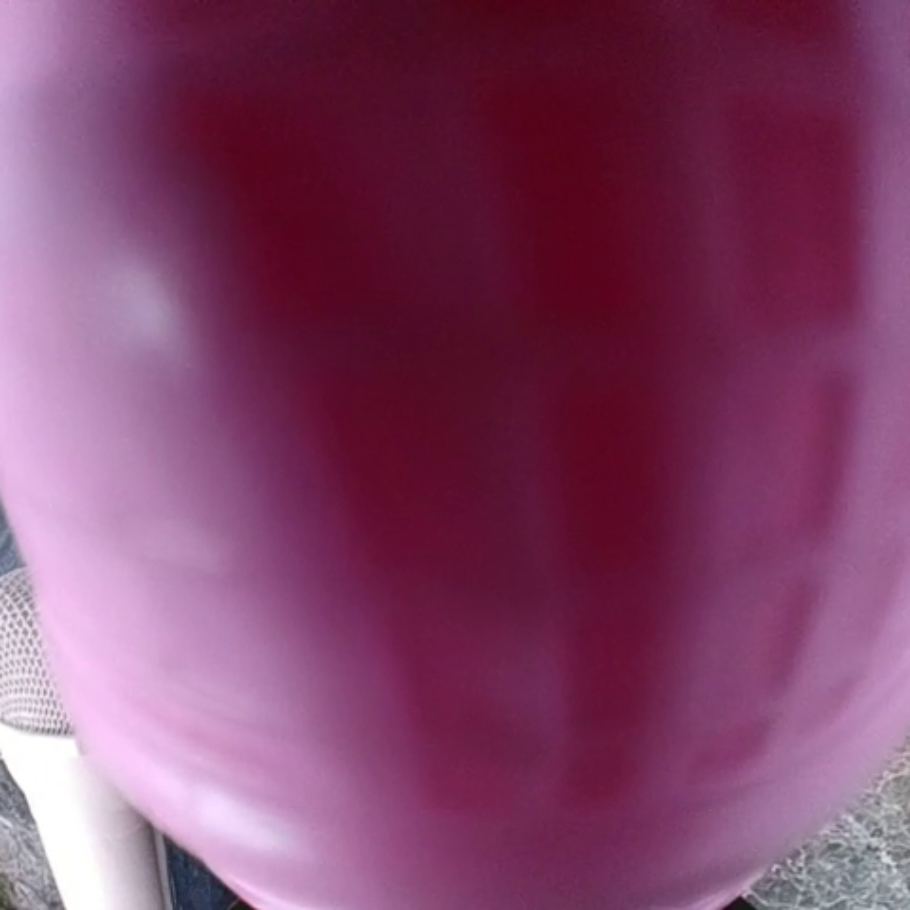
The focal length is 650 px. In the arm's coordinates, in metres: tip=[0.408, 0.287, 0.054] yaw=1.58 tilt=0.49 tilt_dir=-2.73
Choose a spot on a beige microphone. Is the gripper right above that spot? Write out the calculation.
Beige microphone: pixel (101, 848)
Going straight down, the gripper lands at: (526, 702)
Gap right in the picture: about -0.096 m
Gap up in the picture: about -0.042 m
Picture right, in the arm's axes = (cos(yaw), sin(yaw)) = (cos(1.58), sin(1.58)) = (-0.009, 1.000)
Picture up, in the arm's axes = (-sin(yaw), cos(yaw)) = (-1.000, -0.009)
Move = gap right * picture right + gap up * picture up = -0.096 * (-0.009, 1.000) + (-0.042) * (-1.000, -0.009) = (0.043, -0.096) m
Goal = tip + move = (0.408, 0.287) + (0.043, -0.096) = (0.451, 0.191) m
Length of the move = sqrt(0.043^2 + (-0.096)^2) = 0.105 m
Lined up (within 0.02 m)? 0.105 >= 0.02, so no
